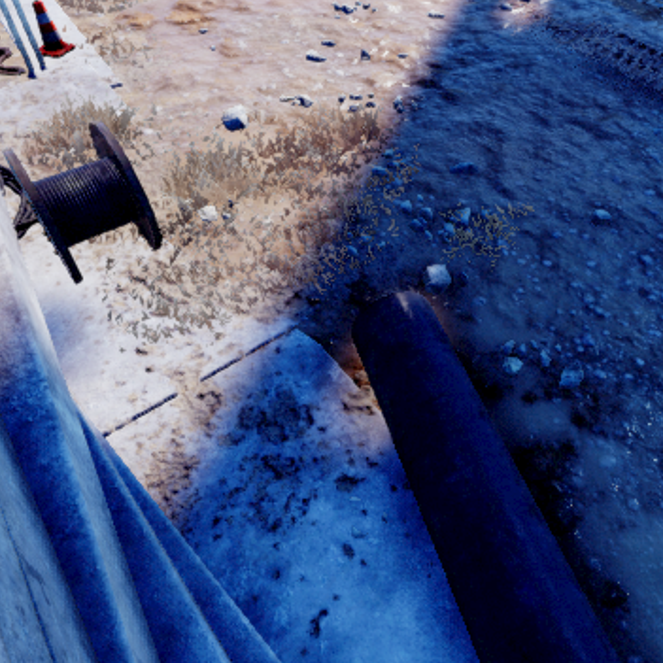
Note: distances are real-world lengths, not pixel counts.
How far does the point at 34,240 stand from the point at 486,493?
352cm

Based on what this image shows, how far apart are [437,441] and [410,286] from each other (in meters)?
1.40

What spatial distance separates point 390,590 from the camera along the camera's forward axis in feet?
9.45

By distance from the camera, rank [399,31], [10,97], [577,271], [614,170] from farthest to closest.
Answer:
1. [399,31]
2. [10,97]
3. [614,170]
4. [577,271]

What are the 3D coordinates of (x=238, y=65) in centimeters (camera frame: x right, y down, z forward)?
(-91, -268, 598)

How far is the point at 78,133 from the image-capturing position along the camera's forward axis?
5.03 m

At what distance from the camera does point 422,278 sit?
394 cm

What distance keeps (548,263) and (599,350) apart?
0.78 m

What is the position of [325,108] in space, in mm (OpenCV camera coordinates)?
(-40, -2055, 5405)

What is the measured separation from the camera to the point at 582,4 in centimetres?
645

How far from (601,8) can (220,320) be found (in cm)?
594

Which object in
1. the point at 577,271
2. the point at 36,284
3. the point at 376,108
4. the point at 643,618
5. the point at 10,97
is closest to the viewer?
the point at 643,618

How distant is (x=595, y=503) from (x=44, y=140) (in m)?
4.92

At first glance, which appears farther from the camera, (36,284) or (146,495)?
(36,284)

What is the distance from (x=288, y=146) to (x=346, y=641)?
3475 mm

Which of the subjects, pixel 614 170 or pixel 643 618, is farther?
pixel 614 170

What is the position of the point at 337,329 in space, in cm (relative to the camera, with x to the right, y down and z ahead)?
(6, -3, 380)

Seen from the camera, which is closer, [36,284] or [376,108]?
[36,284]

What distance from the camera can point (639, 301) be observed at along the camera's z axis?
12.2 ft

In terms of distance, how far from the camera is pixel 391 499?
3.13 m

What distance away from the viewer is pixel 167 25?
6619mm

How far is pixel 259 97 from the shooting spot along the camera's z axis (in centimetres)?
551

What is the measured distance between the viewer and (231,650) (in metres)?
1.98
